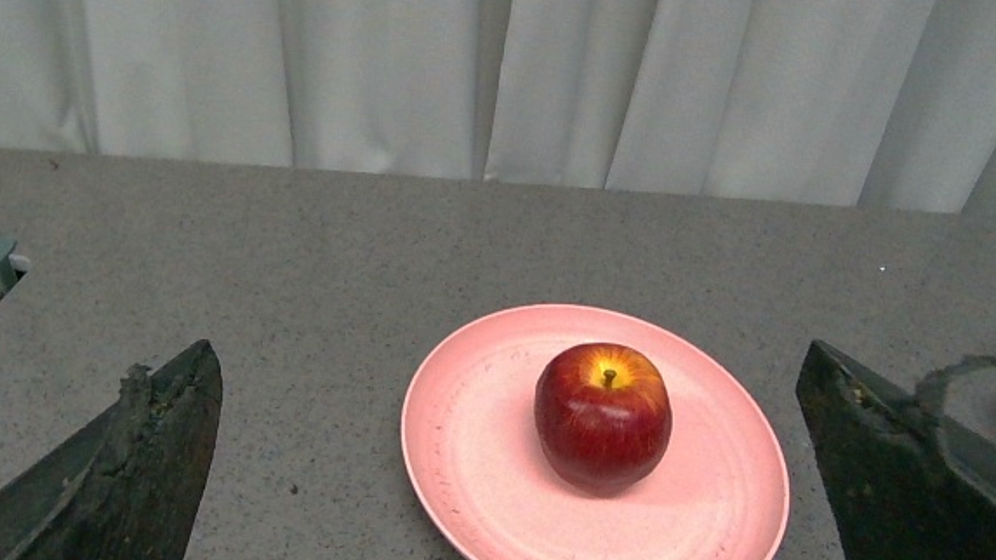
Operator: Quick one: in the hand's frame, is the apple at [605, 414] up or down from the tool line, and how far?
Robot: Down: 0.198 m
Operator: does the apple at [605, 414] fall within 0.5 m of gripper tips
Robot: Yes
